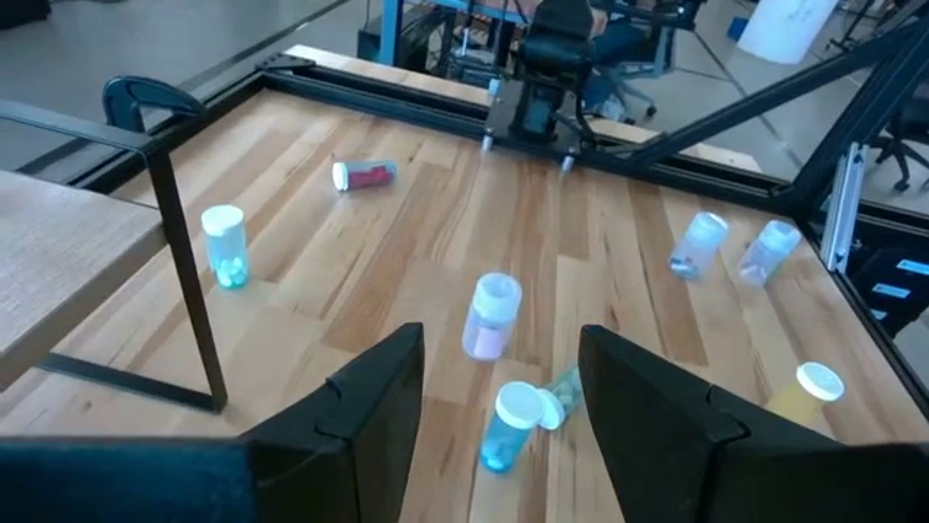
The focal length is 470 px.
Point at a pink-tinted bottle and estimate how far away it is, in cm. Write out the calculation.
Location: (491, 315)
Endpoints: (469, 310), (514, 323)
Span in the image = sqrt((514 - 469)^2 + (323 - 310)^2) = 47 px
True span ≈ 3.2 cm
Depth = focal length * true span / span in the image = 470 * 3.2 / 47 = 32.0 cm
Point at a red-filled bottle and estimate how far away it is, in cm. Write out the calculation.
Location: (367, 176)
Endpoints: (331, 177), (394, 177)
Span in the image = 394 - 331 = 63 px
True span ≈ 6.5 cm
Depth = focal length * true span / span in the image = 470 * 6.5 / 63 = 48.5 cm
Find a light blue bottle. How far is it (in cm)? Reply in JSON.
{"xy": [225, 243], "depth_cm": 33.3}
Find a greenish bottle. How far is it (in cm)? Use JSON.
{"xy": [559, 398], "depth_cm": 32.1}
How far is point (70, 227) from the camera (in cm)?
17.9
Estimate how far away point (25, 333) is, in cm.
14.4
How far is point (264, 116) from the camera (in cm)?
57.1
